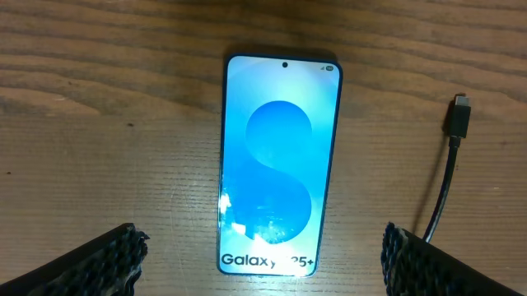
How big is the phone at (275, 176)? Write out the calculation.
Actual size ≈ 15.4 cm
Edges: (268, 275), (284, 58)
Apparent size = √((284 − 268)² + (275 − 58)²) = 218 px
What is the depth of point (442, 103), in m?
0.19
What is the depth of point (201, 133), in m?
0.18
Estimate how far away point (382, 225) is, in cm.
20.5
